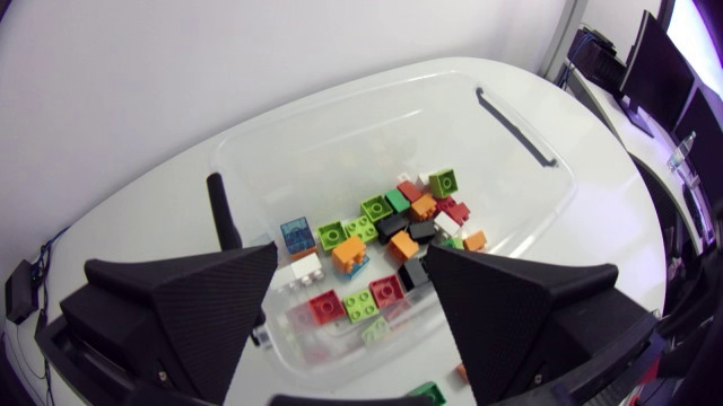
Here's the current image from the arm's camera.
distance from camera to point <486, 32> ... 67.3 cm.
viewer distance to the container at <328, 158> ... 25.3 cm.
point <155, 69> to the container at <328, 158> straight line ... 32.8 cm.
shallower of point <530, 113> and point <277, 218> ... Point <277, 218>.
